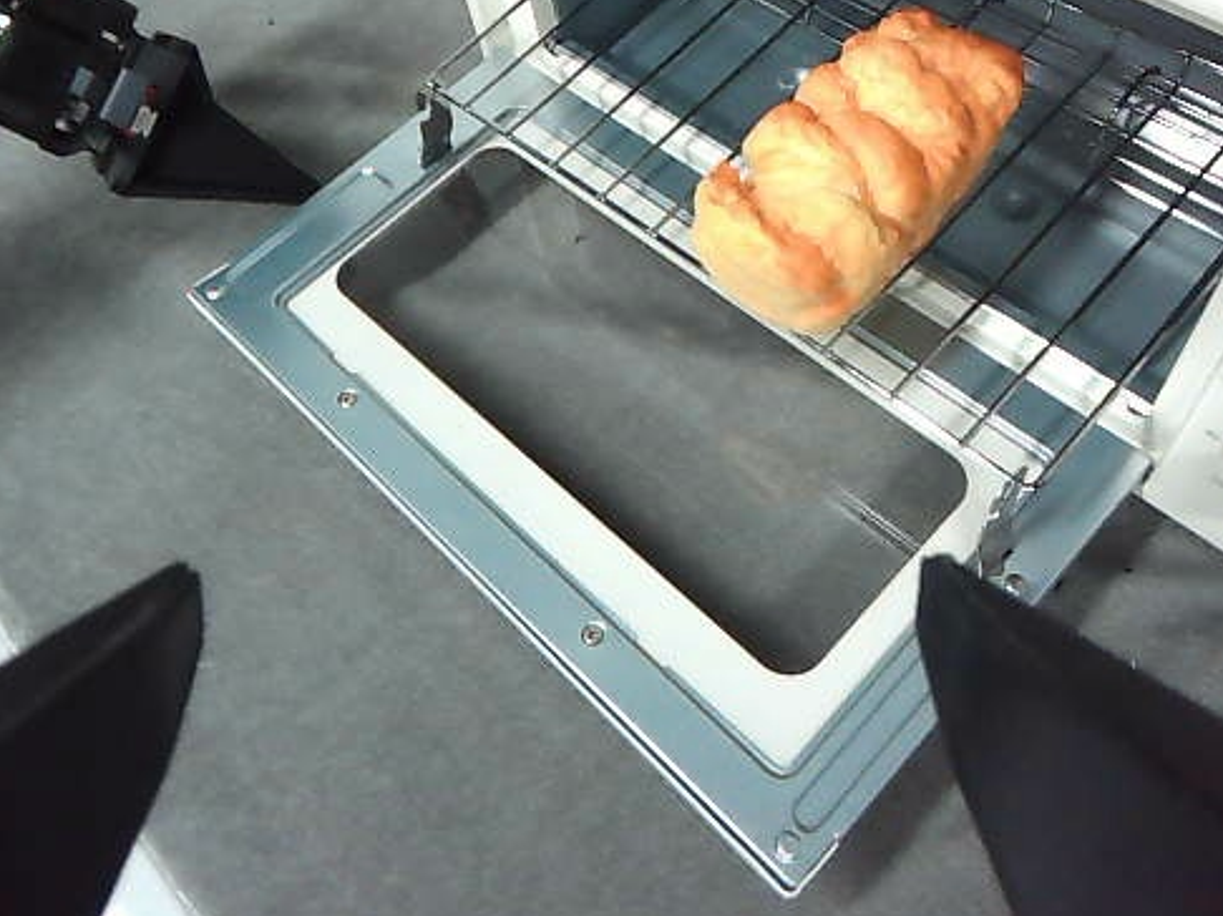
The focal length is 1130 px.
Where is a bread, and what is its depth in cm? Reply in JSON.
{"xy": [854, 169], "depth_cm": 31.5}
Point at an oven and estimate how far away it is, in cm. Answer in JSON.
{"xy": [698, 497], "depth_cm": 39.7}
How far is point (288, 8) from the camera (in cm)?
57.7
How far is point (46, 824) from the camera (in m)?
0.091
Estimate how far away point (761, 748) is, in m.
0.311
